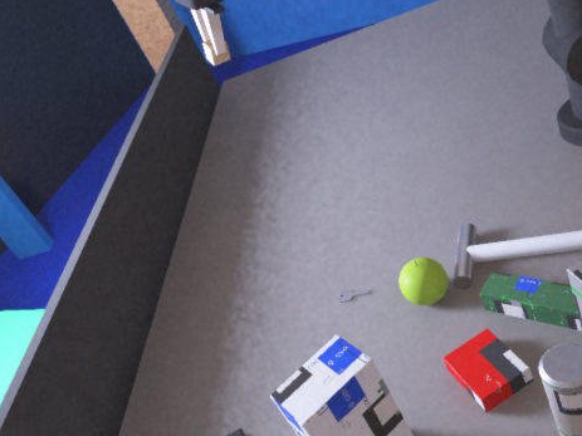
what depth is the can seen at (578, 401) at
About 63.5 centimetres
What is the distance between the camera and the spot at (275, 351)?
About 102.0 centimetres
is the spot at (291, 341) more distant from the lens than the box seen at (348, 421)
Yep
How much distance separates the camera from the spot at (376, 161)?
About 130.0 centimetres
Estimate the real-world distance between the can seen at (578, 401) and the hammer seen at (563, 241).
About 32.8 centimetres
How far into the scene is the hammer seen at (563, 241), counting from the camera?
About 91.6 centimetres
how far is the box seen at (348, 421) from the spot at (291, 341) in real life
About 32.4 centimetres
